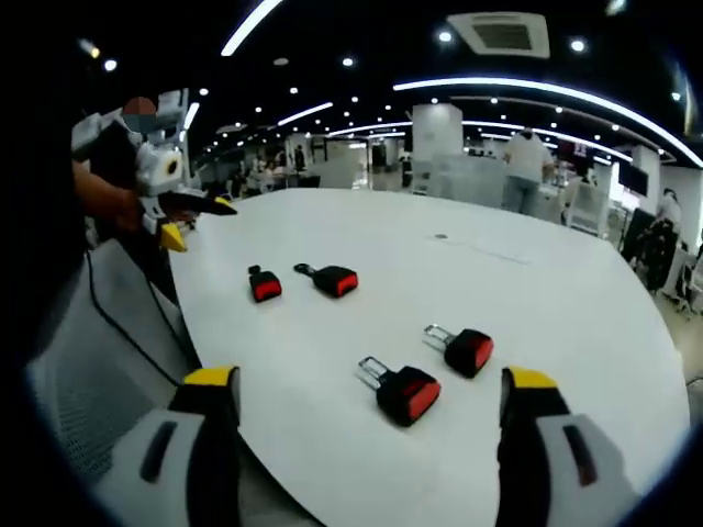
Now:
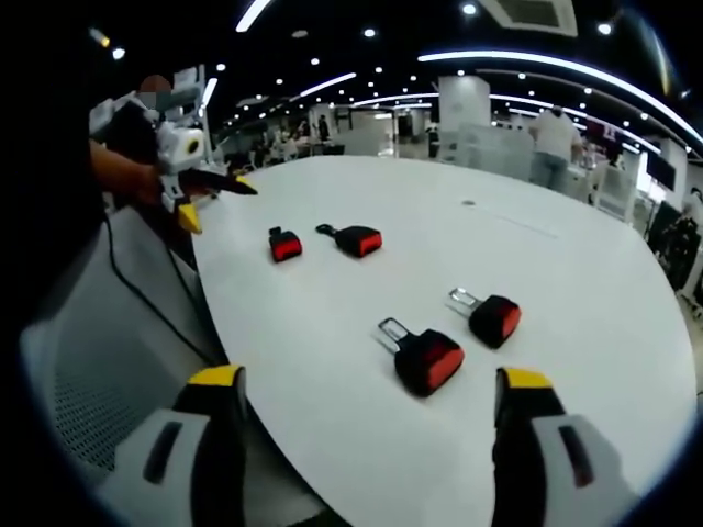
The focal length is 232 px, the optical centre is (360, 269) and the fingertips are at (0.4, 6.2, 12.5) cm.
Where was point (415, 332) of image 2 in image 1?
[394, 369]
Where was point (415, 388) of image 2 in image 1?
[397, 419]
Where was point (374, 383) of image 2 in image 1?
[357, 418]
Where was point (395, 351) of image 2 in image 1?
[377, 388]
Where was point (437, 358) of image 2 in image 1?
[416, 391]
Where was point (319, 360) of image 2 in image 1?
[304, 398]
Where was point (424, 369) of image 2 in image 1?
[404, 402]
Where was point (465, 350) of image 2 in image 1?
[441, 383]
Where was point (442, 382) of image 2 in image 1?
[421, 413]
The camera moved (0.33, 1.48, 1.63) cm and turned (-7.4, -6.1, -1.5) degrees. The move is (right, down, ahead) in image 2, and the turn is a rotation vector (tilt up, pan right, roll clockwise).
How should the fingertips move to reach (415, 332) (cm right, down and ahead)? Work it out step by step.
Same point in image 1: (394, 369)
Lens distortion: small
Without the rotation = (394, 369) rotated by (7.4, 6.1, 1.5) degrees = (415, 338)
Shift in y = 338 - 332 = 6 px, too small to triangulate
Estimated depth ≈ 22.9 cm
Right of the camera ≈ 5.7 cm
Down from the camera ≈ 6.5 cm
Offset = (right, down, depth) - fingertips = (5.7, 6.5, 22.9) - (0.4, 6.2, 12.5) = (5.3, 0.3, 10.4) cm
Is that point where the fingertips would close? no
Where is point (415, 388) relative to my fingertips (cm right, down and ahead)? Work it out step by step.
Same point in image 1: (397, 419)
Lens distortion: too large to triangulate
Estimated depth ≈ 17.3 cm
Right of the camera ≈ 4.7 cm
Down from the camera ≈ 10.0 cm
Offset = (right, down, depth) - fingertips = (4.7, 10.0, 17.3) - (0.4, 6.2, 12.5) = (4.3, 3.8, 4.8) cm
Is that point where the fingertips would close? no
